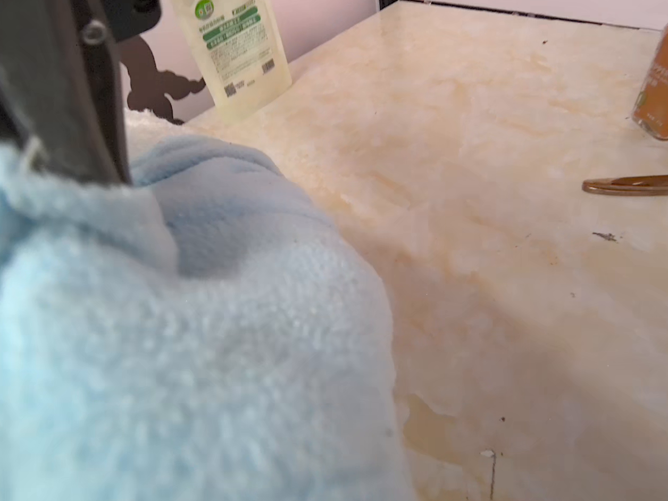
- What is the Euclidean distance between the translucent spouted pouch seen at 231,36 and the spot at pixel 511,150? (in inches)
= 15.0
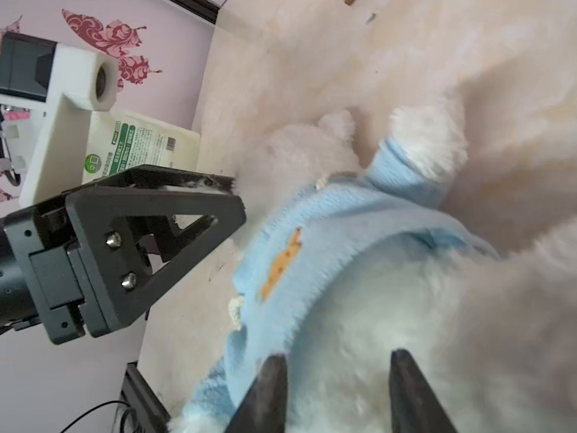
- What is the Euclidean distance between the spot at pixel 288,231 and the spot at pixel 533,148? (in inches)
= 5.2
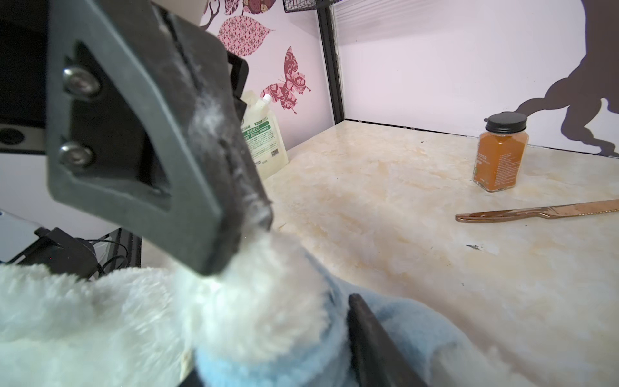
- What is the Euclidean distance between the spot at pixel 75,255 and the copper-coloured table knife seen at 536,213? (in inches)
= 23.7
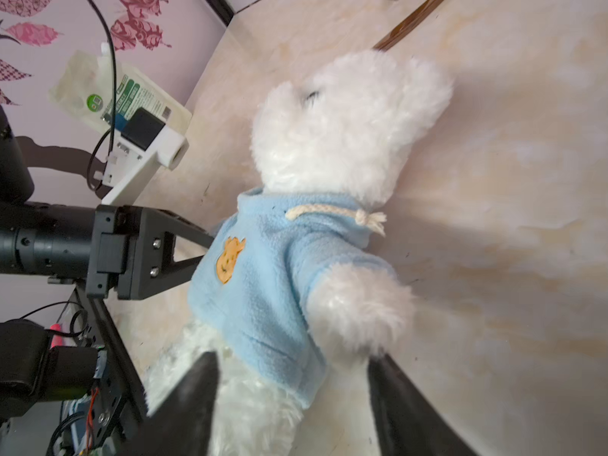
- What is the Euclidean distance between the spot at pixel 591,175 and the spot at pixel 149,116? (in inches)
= 12.4
